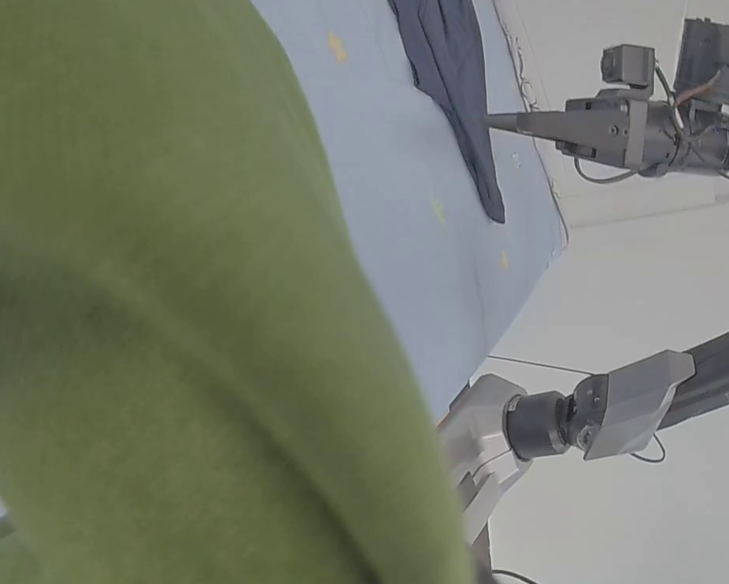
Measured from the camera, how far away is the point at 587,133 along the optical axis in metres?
0.26

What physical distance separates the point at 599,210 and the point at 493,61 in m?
0.47

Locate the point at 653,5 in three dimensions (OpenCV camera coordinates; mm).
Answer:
(662, -562, 651)

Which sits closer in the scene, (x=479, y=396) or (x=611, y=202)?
(x=479, y=396)

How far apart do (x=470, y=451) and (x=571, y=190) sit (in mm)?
738

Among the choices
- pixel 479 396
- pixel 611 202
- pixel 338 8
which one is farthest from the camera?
pixel 611 202

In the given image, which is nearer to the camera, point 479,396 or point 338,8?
point 338,8

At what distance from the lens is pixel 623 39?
0.72 meters

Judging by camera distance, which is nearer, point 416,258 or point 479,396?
point 416,258

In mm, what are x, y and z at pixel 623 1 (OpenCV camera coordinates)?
(608, -590, 681)

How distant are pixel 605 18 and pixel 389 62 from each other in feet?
2.21

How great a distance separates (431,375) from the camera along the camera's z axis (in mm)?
486

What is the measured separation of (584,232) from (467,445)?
74.5 centimetres

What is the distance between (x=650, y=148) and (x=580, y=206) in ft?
2.59

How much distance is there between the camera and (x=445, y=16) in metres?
0.56

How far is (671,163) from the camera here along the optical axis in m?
0.28

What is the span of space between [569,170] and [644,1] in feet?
1.42

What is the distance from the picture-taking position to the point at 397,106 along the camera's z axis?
448mm

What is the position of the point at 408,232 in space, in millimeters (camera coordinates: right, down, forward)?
(49, -64, 453)

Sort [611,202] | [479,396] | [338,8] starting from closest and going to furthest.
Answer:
1. [338,8]
2. [479,396]
3. [611,202]

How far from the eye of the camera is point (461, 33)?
2.019 feet

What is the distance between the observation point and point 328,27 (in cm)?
35.7

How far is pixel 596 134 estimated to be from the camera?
0.848ft
